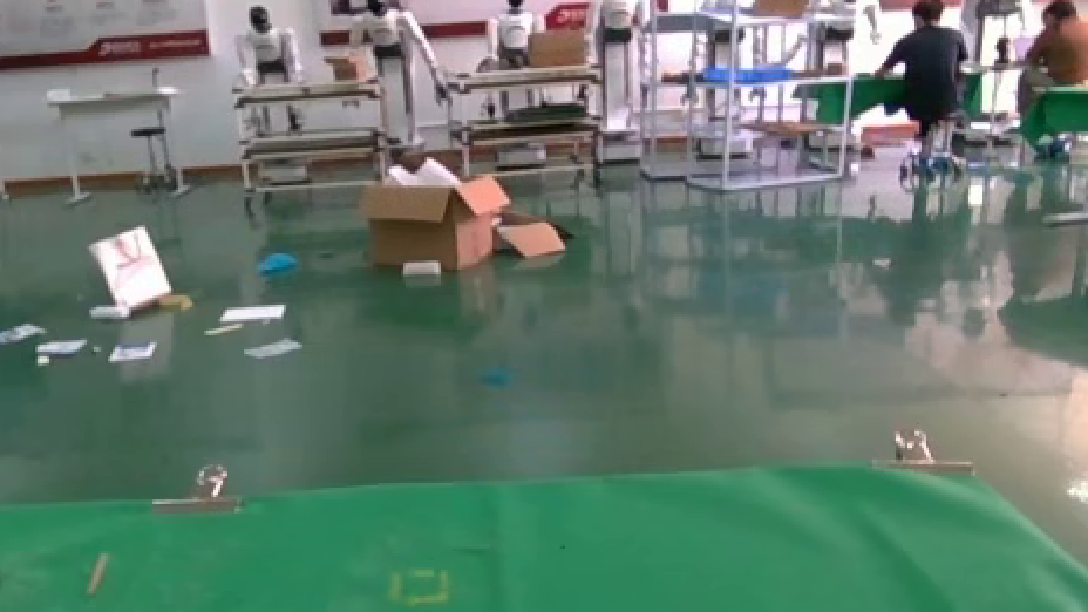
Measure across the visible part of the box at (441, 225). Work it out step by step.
Real span ≈ 57.3 cm
Edge pixels: (370, 229), (491, 223)
Apparent span = sqrt((491 - 370)^2 + (229 - 223)^2) = 121 px
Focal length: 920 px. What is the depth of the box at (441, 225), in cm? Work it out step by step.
Distance from the camera = focal length * real span / apparent span = 920 * 57.3 / 121 = 435.7 cm
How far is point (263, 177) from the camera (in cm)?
664.9
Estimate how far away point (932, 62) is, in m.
5.81
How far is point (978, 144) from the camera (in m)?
7.00
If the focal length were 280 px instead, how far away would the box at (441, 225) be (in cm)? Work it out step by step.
Distance from the camera = focal length * real span / apparent span = 280 * 57.3 / 121 = 132.6 cm
